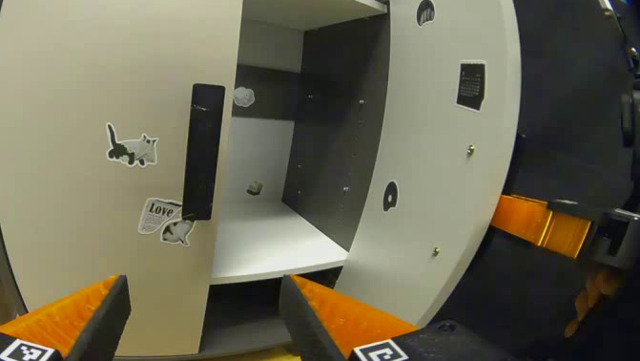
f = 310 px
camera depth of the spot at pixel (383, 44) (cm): 40.7
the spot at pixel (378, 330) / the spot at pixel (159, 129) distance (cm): 25.6
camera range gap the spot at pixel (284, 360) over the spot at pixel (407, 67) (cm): 21.7
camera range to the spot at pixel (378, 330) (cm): 10.4
